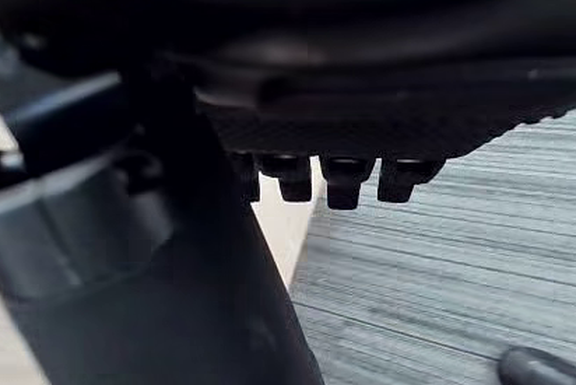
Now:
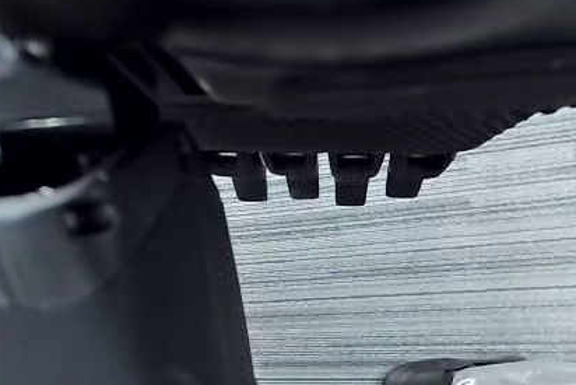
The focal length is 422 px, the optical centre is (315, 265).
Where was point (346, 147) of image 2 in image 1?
on the gripper
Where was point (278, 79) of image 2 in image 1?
on the gripper
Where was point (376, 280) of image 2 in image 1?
[516, 258]
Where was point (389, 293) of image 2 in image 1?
[527, 274]
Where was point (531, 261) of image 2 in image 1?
out of view
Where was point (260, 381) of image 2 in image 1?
[365, 324]
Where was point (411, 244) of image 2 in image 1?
[569, 229]
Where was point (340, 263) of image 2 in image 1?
[480, 231]
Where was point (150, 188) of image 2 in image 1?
on the gripper
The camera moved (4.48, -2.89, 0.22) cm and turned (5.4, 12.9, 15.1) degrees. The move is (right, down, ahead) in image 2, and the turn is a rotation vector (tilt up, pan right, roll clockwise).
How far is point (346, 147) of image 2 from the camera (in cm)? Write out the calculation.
Match in image 1: it moves with the camera, so can't triangulate
Depth by eye: about 7.5 cm
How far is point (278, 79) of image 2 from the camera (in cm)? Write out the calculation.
Match in image 1: it moves with the camera, so can't triangulate
Depth by eye: about 5.0 cm
